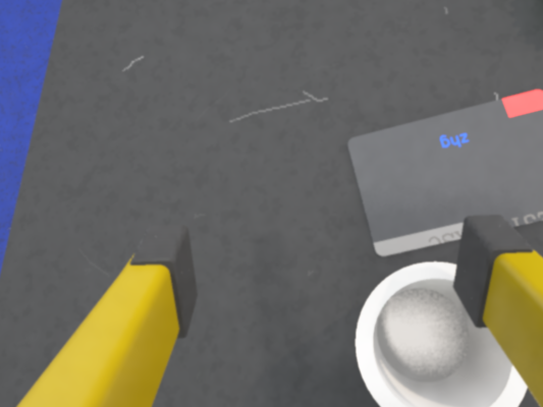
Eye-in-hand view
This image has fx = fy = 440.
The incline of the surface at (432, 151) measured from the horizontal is 0°.
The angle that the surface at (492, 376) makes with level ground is 89°.
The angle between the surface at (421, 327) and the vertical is 90°.
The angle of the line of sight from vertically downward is 17°.
